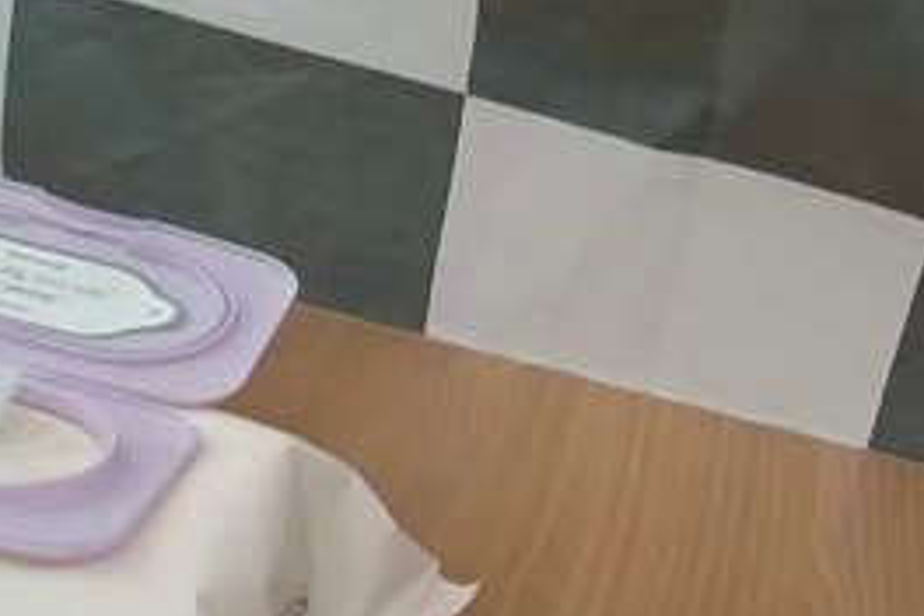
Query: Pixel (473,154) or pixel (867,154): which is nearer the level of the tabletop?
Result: It's pixel (473,154).
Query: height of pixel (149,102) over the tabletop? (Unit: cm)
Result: It's 5.7 cm up.
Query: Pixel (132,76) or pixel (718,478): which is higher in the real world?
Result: Pixel (132,76) is higher.
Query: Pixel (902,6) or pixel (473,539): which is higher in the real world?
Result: It's pixel (902,6).
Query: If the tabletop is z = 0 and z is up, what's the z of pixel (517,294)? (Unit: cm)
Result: It's 2.3 cm up.
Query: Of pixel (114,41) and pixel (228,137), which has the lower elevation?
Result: Pixel (228,137) is lower.
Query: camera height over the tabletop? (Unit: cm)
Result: The camera is at 23.4 cm.
